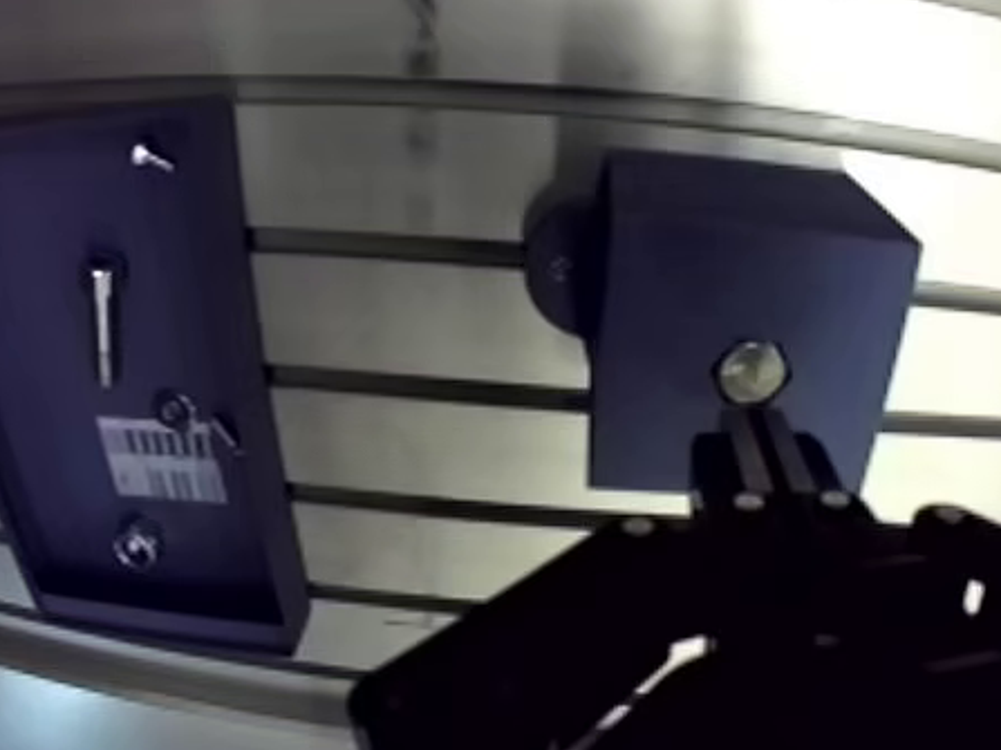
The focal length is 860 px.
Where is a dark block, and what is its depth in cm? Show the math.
Position in the image: (697, 265)
Endpoints: (600, 318), (902, 336)
Size in the image = √((902 - 600)² + (336 - 318)²) = 303 px
Actual size ≈ 7.5 cm
Distance = focal length · actual size / size in the image = 860 · 7.5 / 303 = 21.3 cm
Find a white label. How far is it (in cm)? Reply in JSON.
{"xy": [160, 460], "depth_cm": 29.4}
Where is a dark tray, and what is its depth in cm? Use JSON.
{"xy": [14, 533], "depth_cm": 28.8}
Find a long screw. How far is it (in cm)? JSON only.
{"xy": [104, 314], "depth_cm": 25.7}
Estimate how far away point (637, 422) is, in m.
0.21
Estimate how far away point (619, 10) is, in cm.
23.3
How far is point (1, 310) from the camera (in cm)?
26.5
